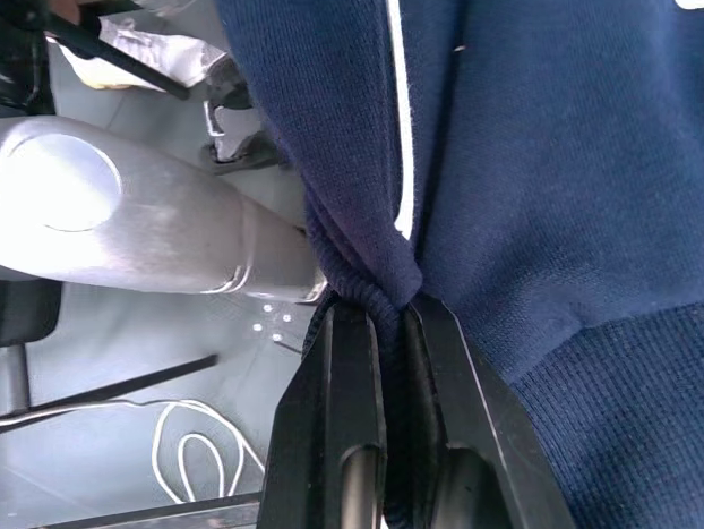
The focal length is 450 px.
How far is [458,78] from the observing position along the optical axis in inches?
4.26

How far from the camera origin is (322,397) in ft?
0.218

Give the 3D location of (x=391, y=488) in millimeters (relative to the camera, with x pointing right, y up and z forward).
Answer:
(6, -37, 73)

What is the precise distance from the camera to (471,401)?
2.60 inches

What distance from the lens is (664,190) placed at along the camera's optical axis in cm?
9.7

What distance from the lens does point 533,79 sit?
0.338ft

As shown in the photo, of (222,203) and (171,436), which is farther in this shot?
(171,436)

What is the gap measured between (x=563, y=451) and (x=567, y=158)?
62mm

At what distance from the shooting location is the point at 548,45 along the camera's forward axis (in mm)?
104

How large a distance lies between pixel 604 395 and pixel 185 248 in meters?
0.246

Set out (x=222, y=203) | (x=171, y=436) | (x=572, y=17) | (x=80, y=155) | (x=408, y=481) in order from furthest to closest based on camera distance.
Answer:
(x=171, y=436) > (x=222, y=203) > (x=80, y=155) > (x=572, y=17) > (x=408, y=481)

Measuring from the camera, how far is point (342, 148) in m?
0.080

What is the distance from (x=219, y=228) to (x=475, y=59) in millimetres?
232

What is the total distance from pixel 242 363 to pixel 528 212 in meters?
0.935

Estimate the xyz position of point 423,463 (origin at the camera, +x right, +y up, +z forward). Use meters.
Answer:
(0.011, -0.030, 0.067)

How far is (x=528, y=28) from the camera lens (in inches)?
4.17

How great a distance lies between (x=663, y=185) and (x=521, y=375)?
0.171ft

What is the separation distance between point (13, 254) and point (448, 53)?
23.2 cm

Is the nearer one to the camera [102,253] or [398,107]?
[398,107]

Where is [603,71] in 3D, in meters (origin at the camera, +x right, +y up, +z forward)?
(0.057, 0.043, 0.101)

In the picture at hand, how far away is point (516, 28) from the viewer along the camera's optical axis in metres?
0.106

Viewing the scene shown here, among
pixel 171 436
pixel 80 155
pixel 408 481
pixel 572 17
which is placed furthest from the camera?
pixel 171 436
